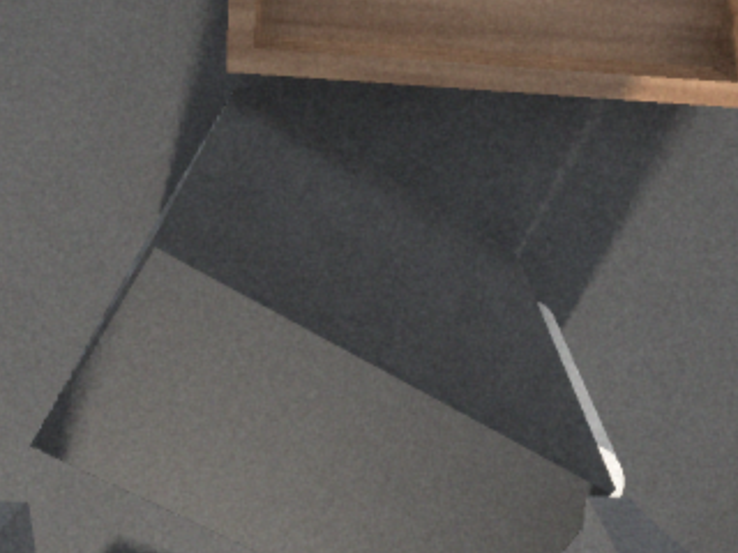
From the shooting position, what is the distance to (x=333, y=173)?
204 millimetres

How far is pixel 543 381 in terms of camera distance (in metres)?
0.171

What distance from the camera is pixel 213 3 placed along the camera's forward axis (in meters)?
0.212

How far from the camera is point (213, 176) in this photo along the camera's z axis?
16.2 cm

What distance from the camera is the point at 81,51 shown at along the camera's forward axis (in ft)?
0.709

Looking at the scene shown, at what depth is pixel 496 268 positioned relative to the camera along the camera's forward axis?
0.216 metres

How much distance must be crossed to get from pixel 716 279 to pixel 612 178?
4.1 cm

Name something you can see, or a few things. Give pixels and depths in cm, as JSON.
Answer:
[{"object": "box", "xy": [335, 381], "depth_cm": 13.9}]

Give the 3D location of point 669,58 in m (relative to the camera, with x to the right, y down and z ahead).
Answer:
(0.071, -0.051, 0.215)

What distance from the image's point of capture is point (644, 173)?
0.755 ft

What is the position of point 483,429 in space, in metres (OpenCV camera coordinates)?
(0.017, 0.023, 0.143)

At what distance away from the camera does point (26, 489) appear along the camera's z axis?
0.265 meters
